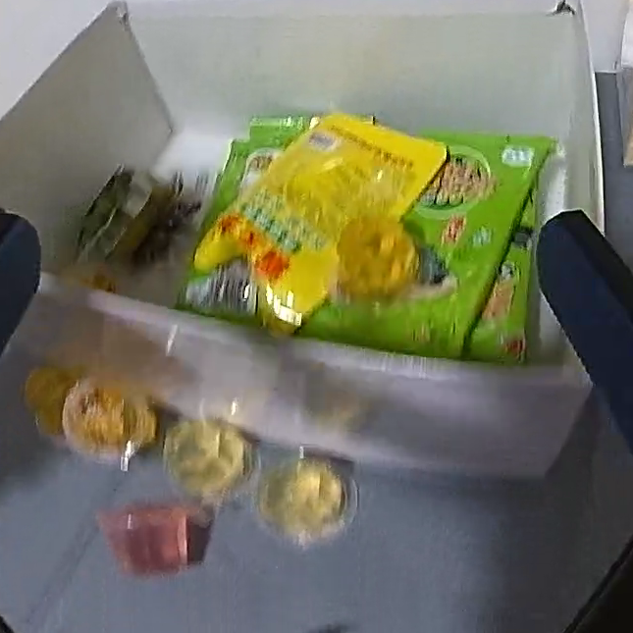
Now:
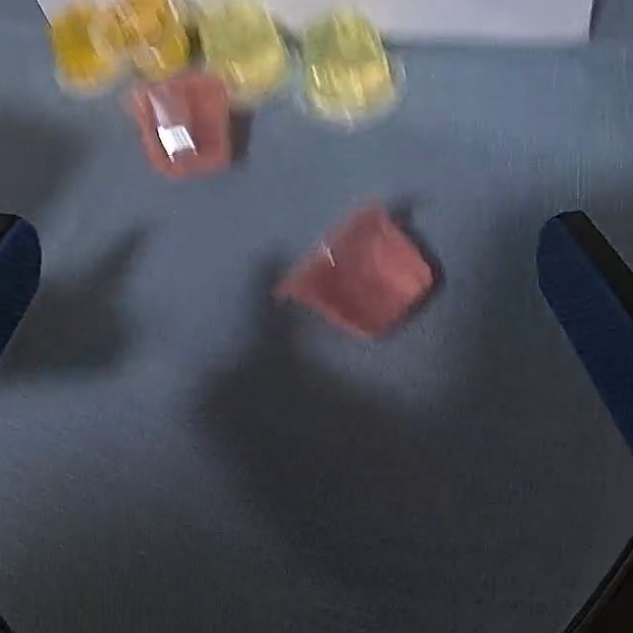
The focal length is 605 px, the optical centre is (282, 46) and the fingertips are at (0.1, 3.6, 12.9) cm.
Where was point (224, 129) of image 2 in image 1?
[182, 536]
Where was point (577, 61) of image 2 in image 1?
[535, 495]
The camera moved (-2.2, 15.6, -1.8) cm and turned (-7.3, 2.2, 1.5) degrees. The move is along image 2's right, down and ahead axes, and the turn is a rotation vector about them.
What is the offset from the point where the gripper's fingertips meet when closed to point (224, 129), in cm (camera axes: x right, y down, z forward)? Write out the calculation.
Match in image 1: (182, 536)
Lens distortion: too large to triangulate
Estimated depth ≈ 21.4 cm
Right of the camera = (x − centre x) × depth ÷ focal length = (224 − 282) × 21.4 ÷ 605 = -2.1 cm
Down from the camera = (y − centre y) × depth ÷ focal length = (129 − 46) × 21.4 ÷ 605 = 2.9 cm
Offset = (right, down, depth) − fingertips = (-2.1, 2.9, 21.4) − (0.1, 3.6, 12.9) = (-2.2, -0.7, 8.5) cm
If I closed now, would that point be between the fingertips? no
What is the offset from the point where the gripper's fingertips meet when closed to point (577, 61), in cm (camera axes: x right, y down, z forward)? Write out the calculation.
Match in image 1: (535, 495)
Lens distortion: too large to triangulate
Estimated depth ≈ 23.1 cm
Right of the camera ≈ 12.3 cm
Down from the camera ≈ 0.6 cm
Offset = (right, down, depth) − fingertips = (12.3, 0.6, 23.1) − (0.1, 3.6, 12.9) = (12.2, -3.0, 10.2) cm
If I closed now, would that point be between the fingertips? no
